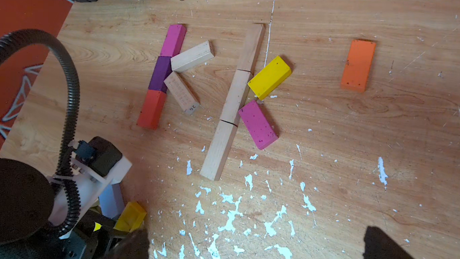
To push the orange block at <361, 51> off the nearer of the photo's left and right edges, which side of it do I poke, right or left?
left
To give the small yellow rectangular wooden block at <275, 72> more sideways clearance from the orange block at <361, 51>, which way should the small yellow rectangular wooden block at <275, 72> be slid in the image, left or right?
left
